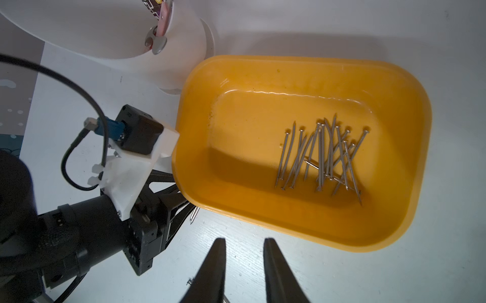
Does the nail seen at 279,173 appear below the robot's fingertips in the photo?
No

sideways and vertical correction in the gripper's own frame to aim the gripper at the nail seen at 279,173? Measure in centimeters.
Right: 4.7 cm, then down: 4.2 cm

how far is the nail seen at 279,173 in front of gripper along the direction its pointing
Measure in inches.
5.2 in

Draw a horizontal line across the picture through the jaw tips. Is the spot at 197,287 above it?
No

